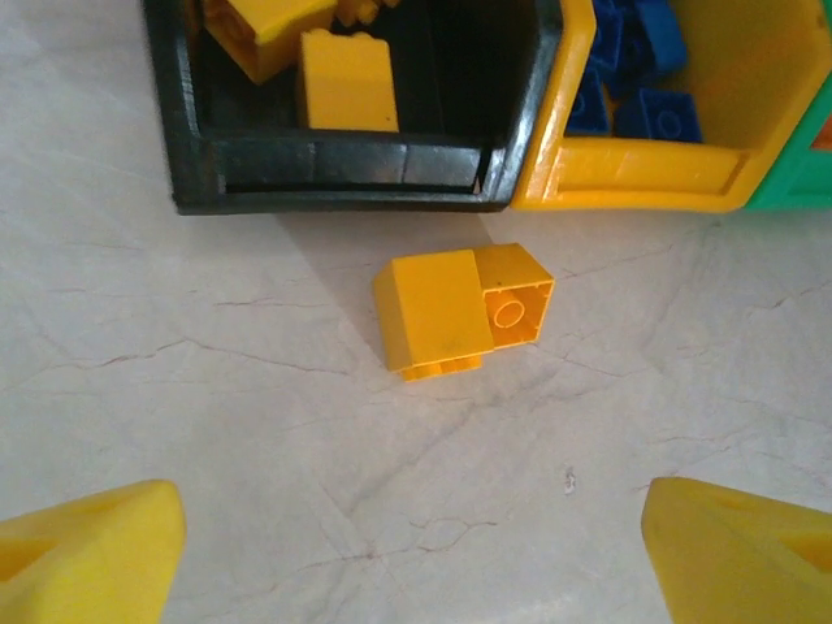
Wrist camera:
<question>As the gripper's camera sees it, which way, up or down, to aim at the blue brick @ (659,116)?
(A) up
(B) down</question>
<answer>A</answer>
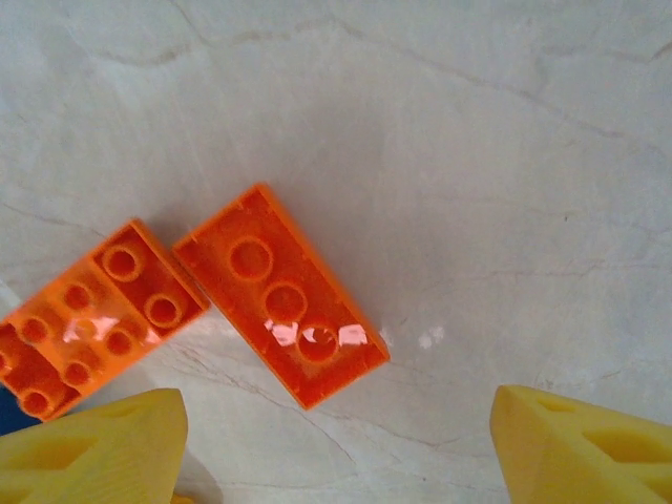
<question>As the gripper's camera sees it, which way, up or down, to aim at the broad orange plastic brick @ (250,257)?
(A) down
(B) up</question>
<answer>B</answer>
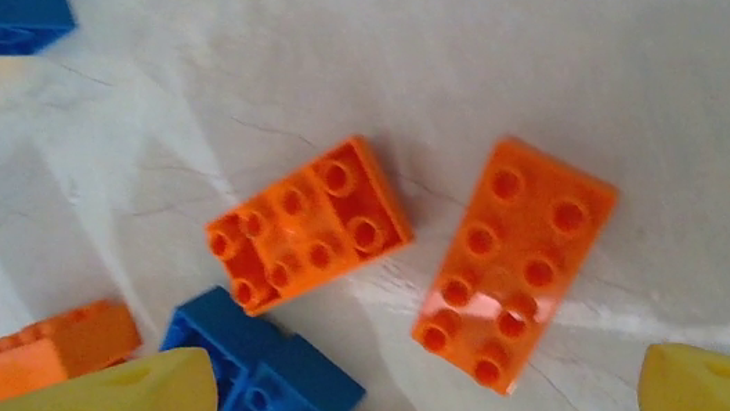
<question>As the gripper's camera sees it, which way, up or down, to aim at the small blue studded plastic brick @ (25,8)?
(A) down
(B) up</question>
<answer>B</answer>
